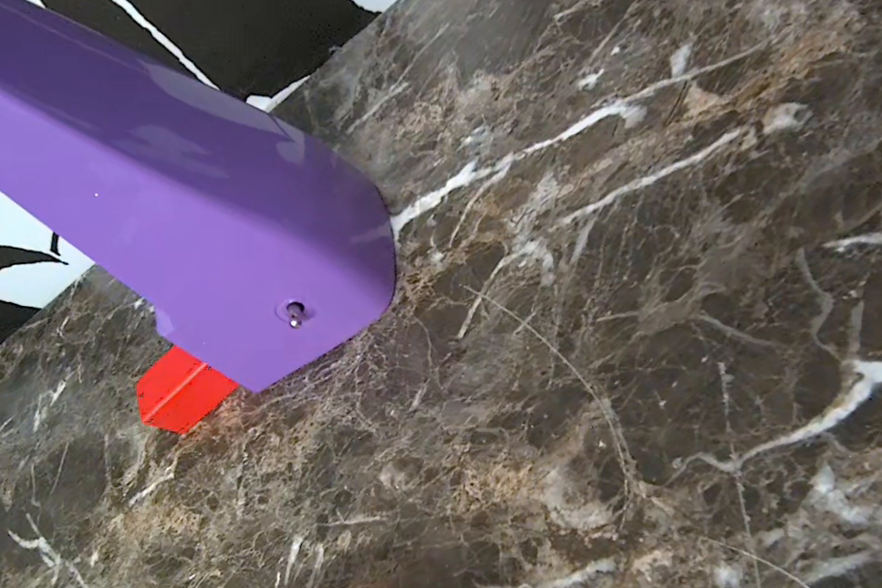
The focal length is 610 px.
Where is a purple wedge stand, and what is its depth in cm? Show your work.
Pixel: (226, 216)
Edge pixels: (66, 238), (170, 68)
Apparent span = sqrt((170 - 66)**2 + (238 - 68)**2) = 199 px
Actual span ~ 8.0 cm
Distance = focal length * actual span / apparent span = 610 * 8.0 / 199 = 24.5 cm
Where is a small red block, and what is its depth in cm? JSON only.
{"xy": [184, 387], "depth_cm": 34.6}
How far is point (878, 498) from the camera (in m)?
0.199
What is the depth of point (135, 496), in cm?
38.7
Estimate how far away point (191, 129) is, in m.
0.256
